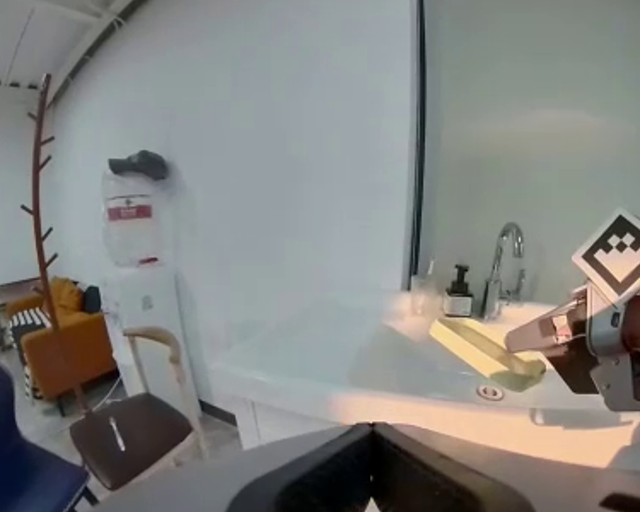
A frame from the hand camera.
* **less depth (the dish at x=485, y=350 vs the spot at x=301, y=162):** the dish at x=485, y=350
* **less depth (the spot at x=463, y=209 vs the spot at x=238, y=388):** the spot at x=238, y=388
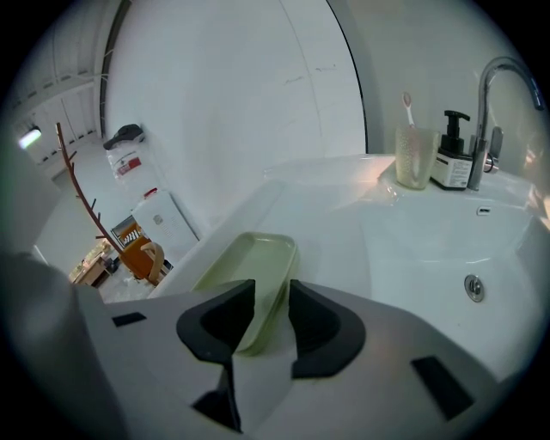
* **less depth (the pale green soap dish at x=248, y=269 vs the spot at x=307, y=136):** the pale green soap dish at x=248, y=269
* **less depth (the spot at x=184, y=176 vs the spot at x=180, y=271):** the spot at x=180, y=271
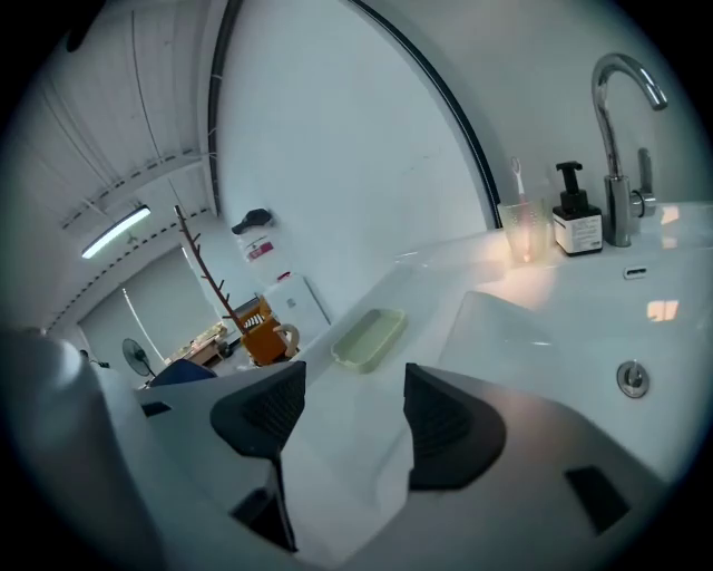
* **less depth (the spot at x=226, y=152 vs the spot at x=295, y=392):** the spot at x=295, y=392
* **less depth (the spot at x=362, y=232 vs the spot at x=345, y=284):** the spot at x=362, y=232
